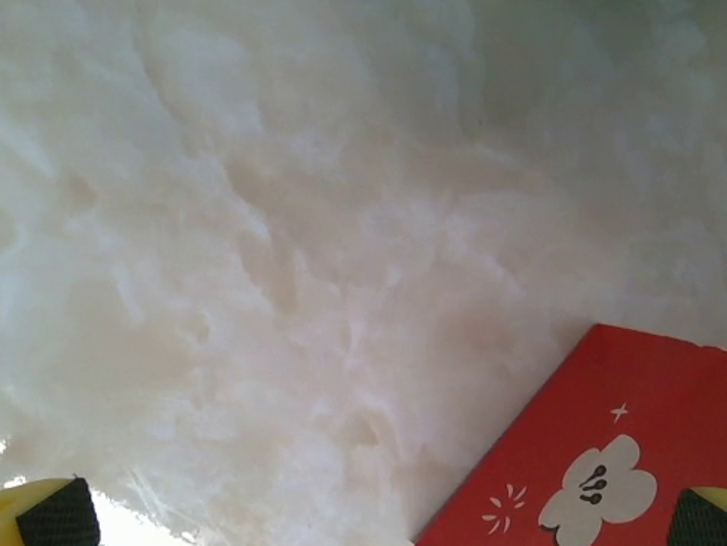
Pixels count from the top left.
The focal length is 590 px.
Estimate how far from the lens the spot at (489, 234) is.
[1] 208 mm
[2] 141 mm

1

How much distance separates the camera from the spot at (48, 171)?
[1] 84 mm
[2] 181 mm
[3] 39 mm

2

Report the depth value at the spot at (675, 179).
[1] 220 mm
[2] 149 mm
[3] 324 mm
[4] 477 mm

1

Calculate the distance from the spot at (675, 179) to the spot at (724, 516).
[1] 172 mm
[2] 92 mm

1

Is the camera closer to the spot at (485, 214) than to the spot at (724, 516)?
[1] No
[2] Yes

1

